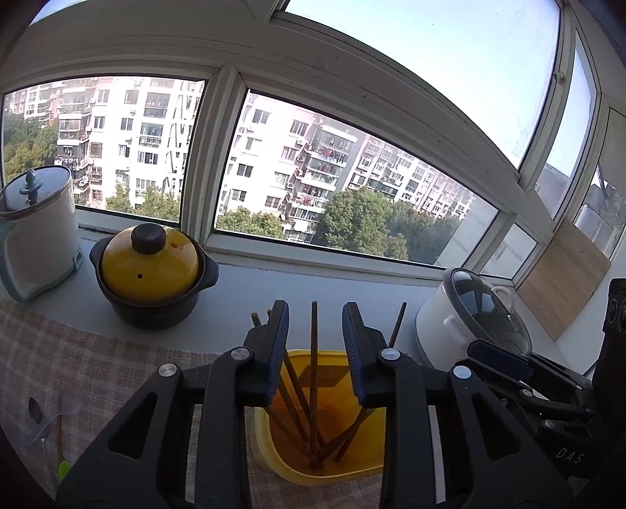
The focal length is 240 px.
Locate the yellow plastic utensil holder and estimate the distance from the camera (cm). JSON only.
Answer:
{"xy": [274, 450], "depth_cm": 11.1}

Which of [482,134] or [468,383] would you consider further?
[482,134]

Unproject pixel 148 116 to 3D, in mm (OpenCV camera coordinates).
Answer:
(-283, -223, 296)

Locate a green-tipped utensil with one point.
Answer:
(59, 443)

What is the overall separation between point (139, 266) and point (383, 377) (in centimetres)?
28.5

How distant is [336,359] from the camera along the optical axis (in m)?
0.204

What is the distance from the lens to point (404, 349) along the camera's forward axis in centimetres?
42.2

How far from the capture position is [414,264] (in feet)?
2.282

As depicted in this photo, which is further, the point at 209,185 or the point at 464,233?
the point at 464,233

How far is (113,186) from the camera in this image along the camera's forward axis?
34.4 cm

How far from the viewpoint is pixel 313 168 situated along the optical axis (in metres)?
0.445

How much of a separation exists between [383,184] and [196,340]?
46.8 centimetres

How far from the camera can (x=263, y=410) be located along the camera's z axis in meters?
0.136

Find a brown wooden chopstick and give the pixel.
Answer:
(313, 376)

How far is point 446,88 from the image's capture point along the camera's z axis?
1.273 ft

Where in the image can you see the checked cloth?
(98, 372)

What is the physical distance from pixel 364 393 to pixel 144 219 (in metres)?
0.501

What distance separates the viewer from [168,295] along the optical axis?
0.246 meters

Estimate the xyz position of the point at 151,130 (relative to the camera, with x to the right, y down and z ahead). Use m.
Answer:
(-0.282, -0.203, 0.313)

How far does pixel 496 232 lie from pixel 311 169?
0.691 m

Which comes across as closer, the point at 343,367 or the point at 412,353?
the point at 343,367
